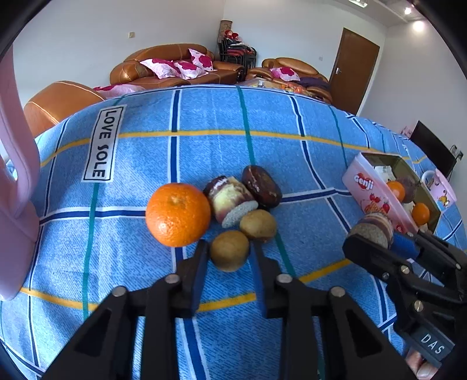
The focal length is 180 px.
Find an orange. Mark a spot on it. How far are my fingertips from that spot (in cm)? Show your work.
Where the fingertips would meet: at (227, 246), depth ≈ 13.1 cm
Orange: at (177, 214), depth ≈ 10.6 cm
Ahead = object depth - fingertip depth = 10.6 - 13.1 = -2.5 cm
Right of the fingertips ≈ -3.1 cm
Down from the fingertips ≈ -2.6 cm
Total distance = √(ahead² + right² + down²) = √((-2.5)² + (-3.1)² + (-2.6)²) = 4.8 cm
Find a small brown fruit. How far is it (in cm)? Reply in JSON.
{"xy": [230, 250], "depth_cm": 10.6}
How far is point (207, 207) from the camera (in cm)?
12.0
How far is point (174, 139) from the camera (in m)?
0.164
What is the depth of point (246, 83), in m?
1.612
